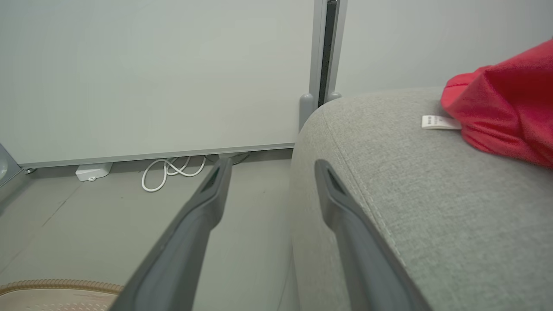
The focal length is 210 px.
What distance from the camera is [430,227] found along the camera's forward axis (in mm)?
124

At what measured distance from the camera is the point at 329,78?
1.875 ft

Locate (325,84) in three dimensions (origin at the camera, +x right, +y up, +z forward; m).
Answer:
(0.140, 0.196, 0.589)

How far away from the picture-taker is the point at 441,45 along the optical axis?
0.534m

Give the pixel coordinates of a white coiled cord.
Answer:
(169,172)

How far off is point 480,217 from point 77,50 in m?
0.742

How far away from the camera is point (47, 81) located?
0.508m

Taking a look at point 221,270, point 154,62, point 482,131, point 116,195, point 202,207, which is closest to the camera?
point 202,207

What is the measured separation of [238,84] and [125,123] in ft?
1.140

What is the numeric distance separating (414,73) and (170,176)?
0.798 meters

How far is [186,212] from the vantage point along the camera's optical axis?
74mm

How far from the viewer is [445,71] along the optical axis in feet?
1.895

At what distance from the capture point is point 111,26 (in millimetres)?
457

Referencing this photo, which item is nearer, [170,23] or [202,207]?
[202,207]

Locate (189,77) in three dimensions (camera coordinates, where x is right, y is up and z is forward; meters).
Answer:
(-0.218, 0.199, 0.537)

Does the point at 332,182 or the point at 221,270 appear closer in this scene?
the point at 332,182

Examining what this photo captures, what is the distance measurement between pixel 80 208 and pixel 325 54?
80.9 centimetres

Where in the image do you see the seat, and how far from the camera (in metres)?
(431, 194), 0.138 metres

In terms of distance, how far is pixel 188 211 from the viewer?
0.074m
